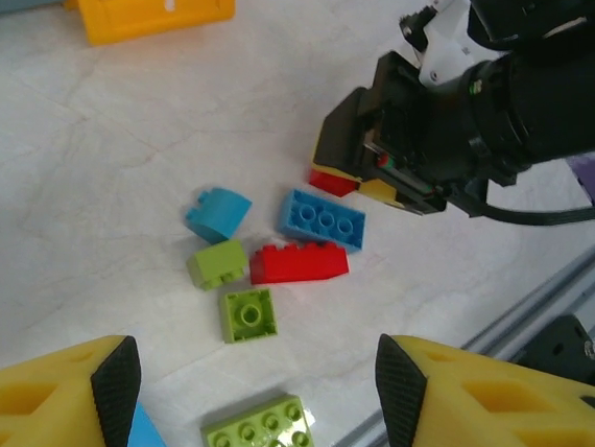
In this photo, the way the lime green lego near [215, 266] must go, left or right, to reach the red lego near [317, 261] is right.
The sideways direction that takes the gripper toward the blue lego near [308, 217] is right.
